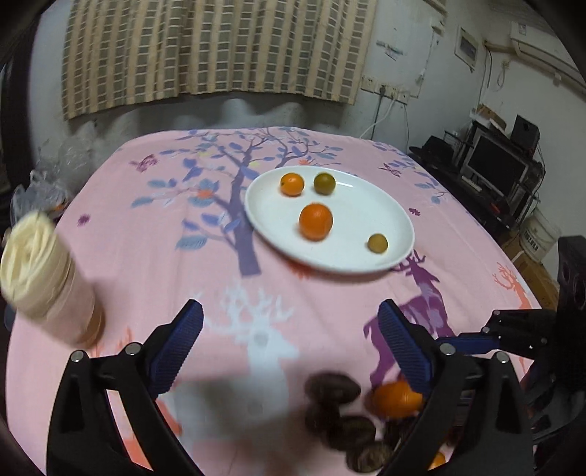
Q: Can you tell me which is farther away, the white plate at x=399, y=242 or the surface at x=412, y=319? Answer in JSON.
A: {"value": "white plate at x=399, y=242"}
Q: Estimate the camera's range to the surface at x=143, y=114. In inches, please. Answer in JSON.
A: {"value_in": 29.8}
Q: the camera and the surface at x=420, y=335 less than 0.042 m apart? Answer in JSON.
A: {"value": false}
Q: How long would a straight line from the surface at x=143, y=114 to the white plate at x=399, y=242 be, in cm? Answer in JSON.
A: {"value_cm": 112.2}
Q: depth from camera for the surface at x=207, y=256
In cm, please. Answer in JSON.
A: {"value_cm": 25.4}
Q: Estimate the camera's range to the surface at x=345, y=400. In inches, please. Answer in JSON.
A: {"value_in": 5.4}
